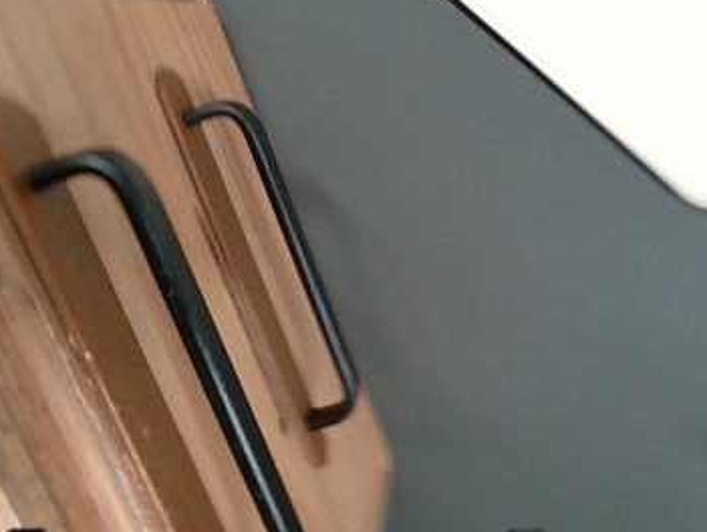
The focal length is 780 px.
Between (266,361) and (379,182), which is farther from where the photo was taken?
(379,182)

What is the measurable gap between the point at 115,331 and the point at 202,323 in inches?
1.02

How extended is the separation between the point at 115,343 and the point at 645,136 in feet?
1.145

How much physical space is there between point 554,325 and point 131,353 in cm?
33.4

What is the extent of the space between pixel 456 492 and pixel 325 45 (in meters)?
0.317

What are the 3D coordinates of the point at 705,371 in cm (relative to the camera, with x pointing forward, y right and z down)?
(49.8, 22.2, 6.7)

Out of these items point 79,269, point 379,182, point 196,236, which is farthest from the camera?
point 379,182

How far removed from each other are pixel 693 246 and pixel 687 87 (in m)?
0.095

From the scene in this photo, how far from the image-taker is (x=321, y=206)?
504mm

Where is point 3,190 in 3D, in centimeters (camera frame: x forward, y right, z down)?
(20.0, -9.2, -2.0)

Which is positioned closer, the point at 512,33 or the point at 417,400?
the point at 512,33

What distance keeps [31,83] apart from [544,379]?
0.383m

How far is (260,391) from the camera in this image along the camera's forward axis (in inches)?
13.27

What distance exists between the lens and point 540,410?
0.522 metres

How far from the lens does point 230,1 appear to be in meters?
0.474

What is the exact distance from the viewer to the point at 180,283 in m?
0.227

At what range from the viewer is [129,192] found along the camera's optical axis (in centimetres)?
21.9

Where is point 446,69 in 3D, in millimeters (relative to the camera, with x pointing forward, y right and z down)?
(467, 55, -117)

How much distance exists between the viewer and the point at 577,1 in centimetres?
44.5

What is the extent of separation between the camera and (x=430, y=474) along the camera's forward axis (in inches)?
21.62

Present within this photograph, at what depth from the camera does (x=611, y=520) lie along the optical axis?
1.765 ft

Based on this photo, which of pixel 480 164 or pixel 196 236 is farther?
pixel 480 164

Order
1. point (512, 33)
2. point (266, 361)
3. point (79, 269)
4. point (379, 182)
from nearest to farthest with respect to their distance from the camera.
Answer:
point (79, 269), point (266, 361), point (512, 33), point (379, 182)
